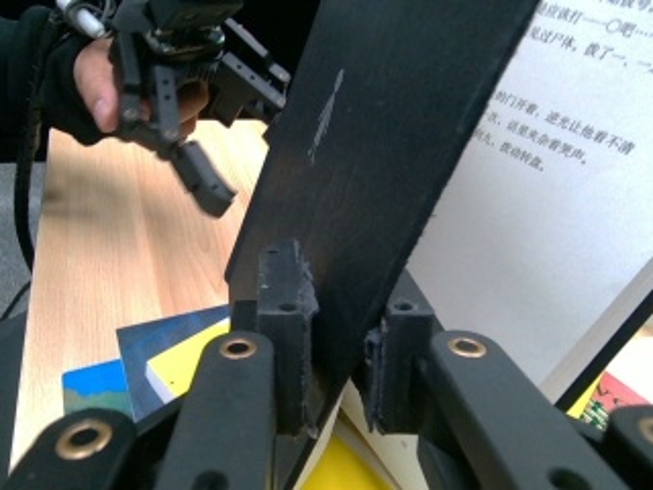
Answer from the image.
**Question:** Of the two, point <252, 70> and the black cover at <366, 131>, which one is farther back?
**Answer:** point <252, 70>

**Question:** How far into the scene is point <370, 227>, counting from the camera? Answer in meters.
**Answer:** 0.081 m

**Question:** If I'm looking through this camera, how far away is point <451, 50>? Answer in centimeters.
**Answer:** 6.8 cm

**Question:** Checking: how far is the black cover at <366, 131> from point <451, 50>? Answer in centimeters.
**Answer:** 2.7 cm

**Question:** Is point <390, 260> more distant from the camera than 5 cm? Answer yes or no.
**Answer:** yes

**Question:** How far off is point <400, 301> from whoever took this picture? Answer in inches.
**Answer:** 3.1 in

